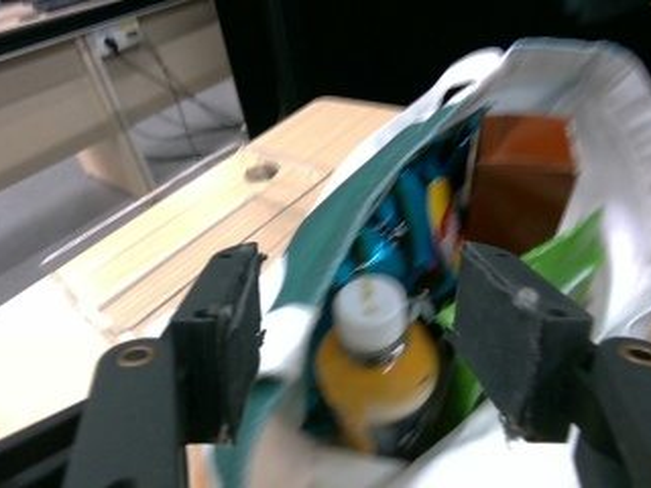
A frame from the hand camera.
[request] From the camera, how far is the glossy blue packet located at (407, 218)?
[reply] 246 millimeters.
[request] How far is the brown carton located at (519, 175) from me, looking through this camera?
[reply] 238 millimeters.
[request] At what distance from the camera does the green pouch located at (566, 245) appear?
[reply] 253 millimeters.
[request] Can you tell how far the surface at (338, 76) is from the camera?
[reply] 1501 millimeters.
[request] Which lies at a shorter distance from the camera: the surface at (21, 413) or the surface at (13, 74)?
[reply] The surface at (21, 413).
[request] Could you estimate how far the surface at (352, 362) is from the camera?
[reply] 215 millimeters.
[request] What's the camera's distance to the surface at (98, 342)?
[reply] 426 millimeters.
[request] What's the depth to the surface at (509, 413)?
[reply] 80 millimeters.
